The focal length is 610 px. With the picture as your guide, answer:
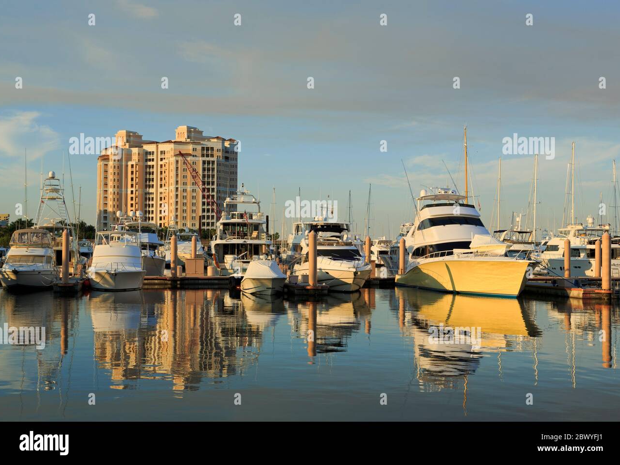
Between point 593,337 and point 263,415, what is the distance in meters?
16.0

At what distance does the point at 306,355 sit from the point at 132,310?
50.3ft

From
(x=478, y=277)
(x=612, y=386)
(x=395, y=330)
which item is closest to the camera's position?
(x=612, y=386)

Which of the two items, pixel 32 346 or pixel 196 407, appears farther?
pixel 32 346

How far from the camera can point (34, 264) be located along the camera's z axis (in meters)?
43.8

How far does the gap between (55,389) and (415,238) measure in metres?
36.6

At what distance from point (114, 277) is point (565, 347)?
1208 inches

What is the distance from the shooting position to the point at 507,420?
12.1m

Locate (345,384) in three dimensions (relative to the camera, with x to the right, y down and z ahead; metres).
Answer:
(0.86, 3.74, 15.03)

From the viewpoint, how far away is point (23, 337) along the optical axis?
21927 mm

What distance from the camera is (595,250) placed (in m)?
50.0

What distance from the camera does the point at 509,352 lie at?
64.4 ft

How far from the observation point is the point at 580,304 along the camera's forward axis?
120ft

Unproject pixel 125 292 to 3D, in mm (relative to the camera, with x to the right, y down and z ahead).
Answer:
(-13003, 4205, 43089)

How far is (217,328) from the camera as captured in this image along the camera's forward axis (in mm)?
25070

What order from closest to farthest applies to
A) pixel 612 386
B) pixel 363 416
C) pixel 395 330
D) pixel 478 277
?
1. pixel 363 416
2. pixel 612 386
3. pixel 395 330
4. pixel 478 277

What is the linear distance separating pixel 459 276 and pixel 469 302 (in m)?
4.43

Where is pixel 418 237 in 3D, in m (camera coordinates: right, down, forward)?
(8.34, 0.39, 46.92)

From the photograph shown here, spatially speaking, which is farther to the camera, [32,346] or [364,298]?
[364,298]

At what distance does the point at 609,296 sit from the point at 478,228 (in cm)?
1060

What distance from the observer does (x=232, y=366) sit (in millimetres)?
17176

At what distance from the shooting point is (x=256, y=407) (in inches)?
509

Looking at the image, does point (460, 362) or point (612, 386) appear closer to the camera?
point (612, 386)
